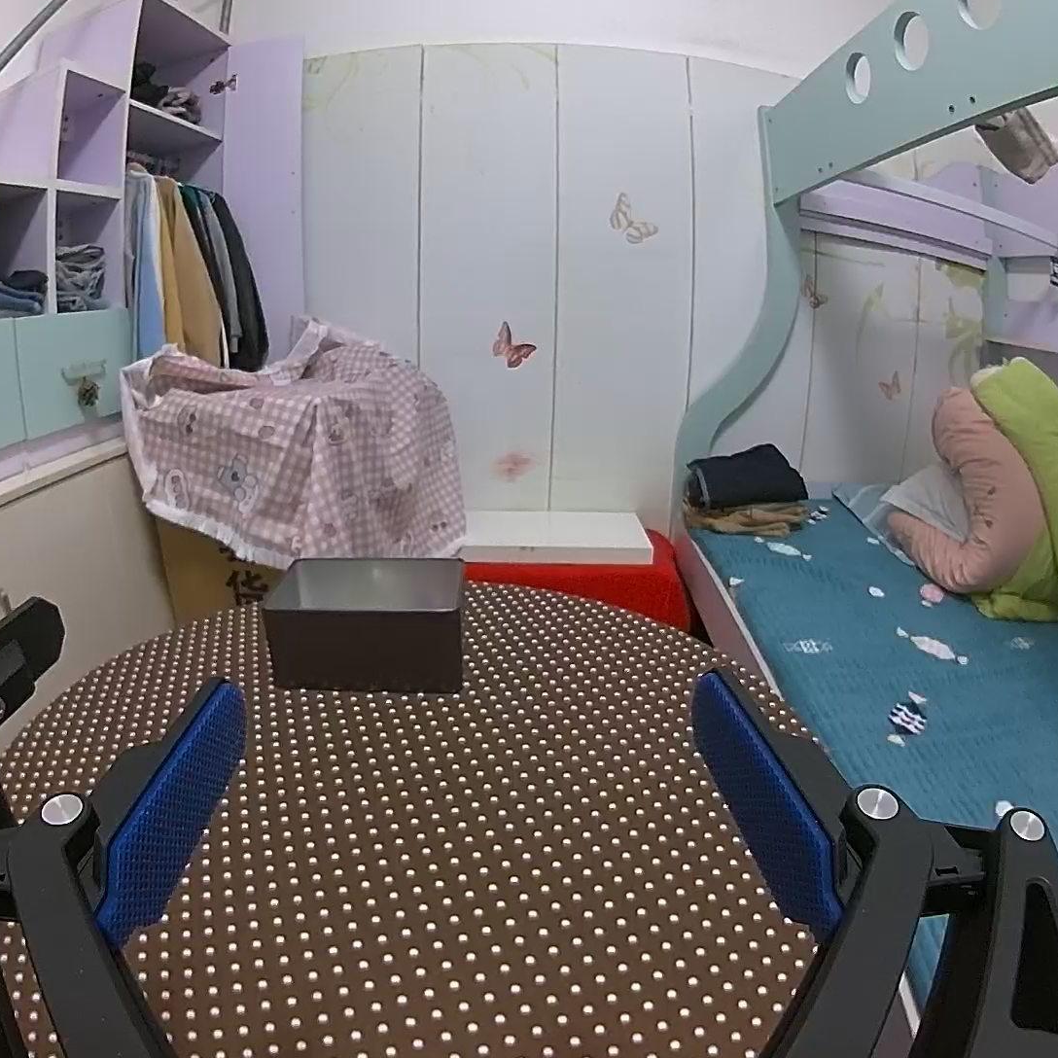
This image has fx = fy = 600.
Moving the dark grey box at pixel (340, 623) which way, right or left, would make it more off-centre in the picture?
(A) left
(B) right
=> (A)
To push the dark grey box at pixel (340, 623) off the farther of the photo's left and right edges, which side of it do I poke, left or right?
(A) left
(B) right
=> (A)
